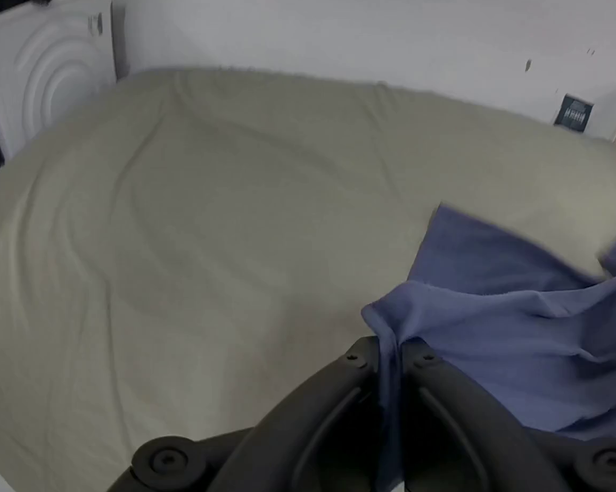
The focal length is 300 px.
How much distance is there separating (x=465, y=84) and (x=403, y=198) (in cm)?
80.4

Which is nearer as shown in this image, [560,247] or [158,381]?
[158,381]

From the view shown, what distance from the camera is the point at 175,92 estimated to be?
697 millimetres

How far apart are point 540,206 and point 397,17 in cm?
78.6

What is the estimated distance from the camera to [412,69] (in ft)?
2.890

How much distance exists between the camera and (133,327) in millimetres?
275

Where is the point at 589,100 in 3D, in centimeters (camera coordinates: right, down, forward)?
(113.4, -59.5, 75.8)

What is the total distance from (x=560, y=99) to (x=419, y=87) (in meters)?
0.617

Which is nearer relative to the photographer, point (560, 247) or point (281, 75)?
point (560, 247)

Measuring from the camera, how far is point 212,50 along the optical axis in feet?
3.119

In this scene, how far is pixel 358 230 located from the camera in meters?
0.368

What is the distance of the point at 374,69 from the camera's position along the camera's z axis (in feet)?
2.991

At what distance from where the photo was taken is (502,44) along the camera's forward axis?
734 millimetres

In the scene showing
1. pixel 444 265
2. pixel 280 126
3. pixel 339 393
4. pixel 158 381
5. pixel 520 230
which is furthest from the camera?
pixel 280 126

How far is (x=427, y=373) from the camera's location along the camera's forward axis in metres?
0.078

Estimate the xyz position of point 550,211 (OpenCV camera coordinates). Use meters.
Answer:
(0.417, -0.051, 0.404)

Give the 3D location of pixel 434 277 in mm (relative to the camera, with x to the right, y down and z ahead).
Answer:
(138, 38, 314)

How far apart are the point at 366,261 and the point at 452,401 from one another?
0.899 feet

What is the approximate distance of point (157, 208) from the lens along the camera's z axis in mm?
387

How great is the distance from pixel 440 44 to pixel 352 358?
108.5cm

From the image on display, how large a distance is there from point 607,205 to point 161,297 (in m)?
0.817

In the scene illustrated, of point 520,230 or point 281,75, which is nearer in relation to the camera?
point 520,230

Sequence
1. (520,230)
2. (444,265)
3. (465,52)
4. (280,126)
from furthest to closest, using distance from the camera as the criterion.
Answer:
(465,52), (280,126), (520,230), (444,265)
